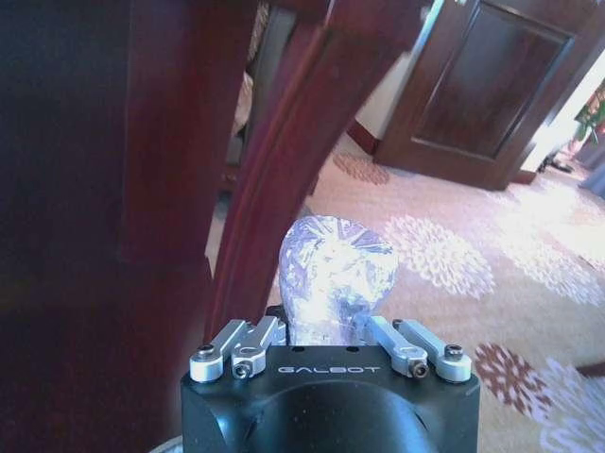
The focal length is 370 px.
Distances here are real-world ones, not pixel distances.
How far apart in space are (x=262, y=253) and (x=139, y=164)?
387mm

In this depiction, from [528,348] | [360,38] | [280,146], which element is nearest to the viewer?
[360,38]

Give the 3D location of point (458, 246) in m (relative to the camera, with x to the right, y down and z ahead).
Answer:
(0.633, 0.070, 1.456)

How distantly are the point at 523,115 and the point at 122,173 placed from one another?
75.98 inches

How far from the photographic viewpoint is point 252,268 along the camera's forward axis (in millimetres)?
424

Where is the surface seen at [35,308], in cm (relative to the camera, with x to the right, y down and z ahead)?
(-46.3, 14.0, 64.5)

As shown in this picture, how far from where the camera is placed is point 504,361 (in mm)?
1015

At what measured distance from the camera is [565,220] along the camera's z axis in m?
2.087

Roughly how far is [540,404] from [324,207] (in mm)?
868

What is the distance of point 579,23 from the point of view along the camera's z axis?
160.9 cm

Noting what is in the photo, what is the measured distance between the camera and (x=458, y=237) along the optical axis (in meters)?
1.523

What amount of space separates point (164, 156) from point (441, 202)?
1421 millimetres

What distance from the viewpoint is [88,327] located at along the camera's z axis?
2.145ft

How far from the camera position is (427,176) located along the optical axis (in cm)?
197.5

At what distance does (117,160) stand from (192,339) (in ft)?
1.173

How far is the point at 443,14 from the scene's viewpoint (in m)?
1.537

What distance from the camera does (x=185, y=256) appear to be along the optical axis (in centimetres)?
82.8

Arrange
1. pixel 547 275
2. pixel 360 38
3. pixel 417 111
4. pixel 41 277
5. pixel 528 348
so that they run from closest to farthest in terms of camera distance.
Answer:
pixel 360 38 < pixel 41 277 < pixel 528 348 < pixel 547 275 < pixel 417 111

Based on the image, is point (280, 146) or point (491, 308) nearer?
point (280, 146)

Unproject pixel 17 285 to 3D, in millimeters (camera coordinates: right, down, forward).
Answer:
(-509, 103, 664)

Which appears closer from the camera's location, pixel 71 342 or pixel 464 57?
pixel 71 342

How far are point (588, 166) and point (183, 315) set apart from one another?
12.924ft

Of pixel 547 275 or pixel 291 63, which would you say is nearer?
pixel 291 63
